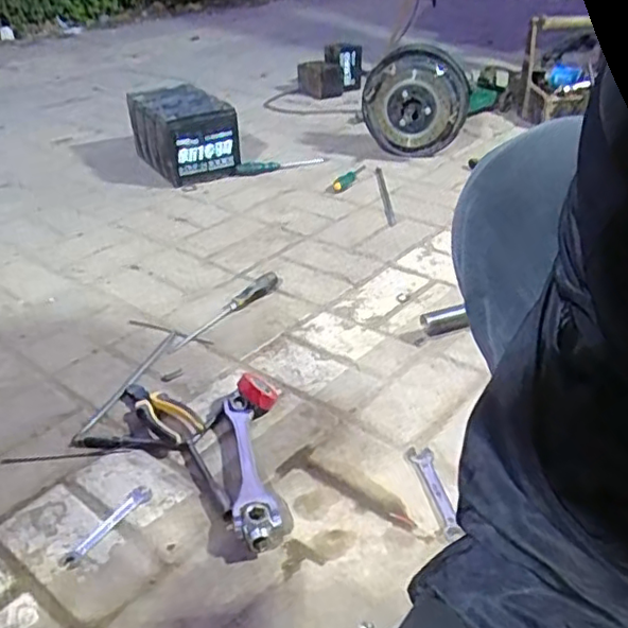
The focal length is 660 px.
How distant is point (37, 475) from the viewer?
0.775 meters

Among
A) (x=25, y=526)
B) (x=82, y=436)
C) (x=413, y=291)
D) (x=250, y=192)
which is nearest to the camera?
(x=25, y=526)

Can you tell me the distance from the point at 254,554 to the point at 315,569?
67mm

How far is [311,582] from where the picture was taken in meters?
0.645

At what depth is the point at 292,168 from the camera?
63.63 inches

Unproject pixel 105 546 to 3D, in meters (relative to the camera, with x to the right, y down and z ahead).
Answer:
(-0.216, 0.241, 0.684)

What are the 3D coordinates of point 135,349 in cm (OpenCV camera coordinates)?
(-26.6, 5.3, 98.4)

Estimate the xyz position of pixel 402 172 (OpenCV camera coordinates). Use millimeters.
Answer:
(210, -336, 1566)

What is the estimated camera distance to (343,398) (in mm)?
878

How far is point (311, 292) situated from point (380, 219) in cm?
31.3

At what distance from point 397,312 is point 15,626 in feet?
2.190

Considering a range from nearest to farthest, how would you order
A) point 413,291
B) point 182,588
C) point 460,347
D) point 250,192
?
point 182,588 → point 460,347 → point 413,291 → point 250,192

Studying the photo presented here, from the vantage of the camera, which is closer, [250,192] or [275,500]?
[275,500]

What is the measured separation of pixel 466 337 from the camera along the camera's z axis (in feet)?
3.202

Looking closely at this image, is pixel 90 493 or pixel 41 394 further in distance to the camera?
pixel 41 394

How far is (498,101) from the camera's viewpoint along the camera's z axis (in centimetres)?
192.2

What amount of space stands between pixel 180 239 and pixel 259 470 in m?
0.654

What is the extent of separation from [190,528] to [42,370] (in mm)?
381

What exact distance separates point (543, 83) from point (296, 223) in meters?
1.024

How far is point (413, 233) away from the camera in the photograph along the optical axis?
1270 millimetres

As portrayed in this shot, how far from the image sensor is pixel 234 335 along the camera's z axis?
3.303 feet

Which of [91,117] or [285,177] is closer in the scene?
[285,177]

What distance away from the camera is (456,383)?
0.895 metres
